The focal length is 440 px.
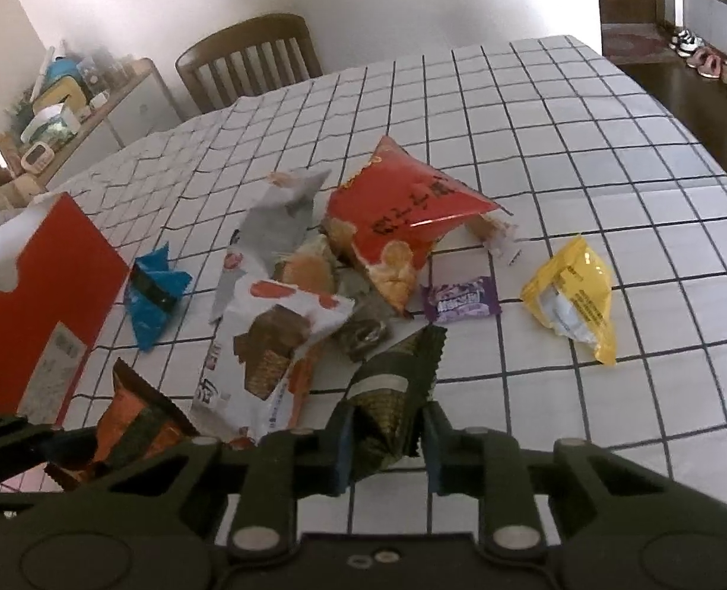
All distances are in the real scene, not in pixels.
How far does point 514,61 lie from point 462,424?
0.427 meters

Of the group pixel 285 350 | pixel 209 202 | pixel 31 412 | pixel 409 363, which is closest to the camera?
pixel 409 363

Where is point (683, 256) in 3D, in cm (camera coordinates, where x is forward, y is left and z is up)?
(21.9, -19.6, 2.5)

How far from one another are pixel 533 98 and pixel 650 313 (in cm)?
26.3

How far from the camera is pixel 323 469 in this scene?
8.8 centimetres

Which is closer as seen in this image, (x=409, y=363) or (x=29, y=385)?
(x=409, y=363)

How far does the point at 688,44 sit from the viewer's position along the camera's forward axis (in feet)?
5.569

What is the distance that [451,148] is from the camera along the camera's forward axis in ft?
1.162

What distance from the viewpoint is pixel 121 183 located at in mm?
550

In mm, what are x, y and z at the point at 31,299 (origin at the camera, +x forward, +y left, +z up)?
(280, 267, -1)

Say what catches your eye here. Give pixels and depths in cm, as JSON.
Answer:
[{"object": "yellow packet", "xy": [572, 296], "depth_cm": 19.4}, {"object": "red chip bag", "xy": [397, 207], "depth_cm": 23.2}, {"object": "wooden chair", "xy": [248, 59], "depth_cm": 108.3}, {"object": "purple candy", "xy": [460, 299], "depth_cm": 24.3}, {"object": "dark green packet", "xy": [391, 385], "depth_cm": 12.8}]

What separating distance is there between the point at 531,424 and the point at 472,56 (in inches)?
18.00

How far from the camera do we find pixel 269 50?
104.7cm

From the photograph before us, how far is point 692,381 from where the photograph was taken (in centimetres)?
17.3

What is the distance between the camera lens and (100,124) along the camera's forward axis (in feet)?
2.940

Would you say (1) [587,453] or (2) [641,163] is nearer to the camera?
(1) [587,453]

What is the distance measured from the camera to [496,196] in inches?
11.82

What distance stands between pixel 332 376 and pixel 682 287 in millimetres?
211
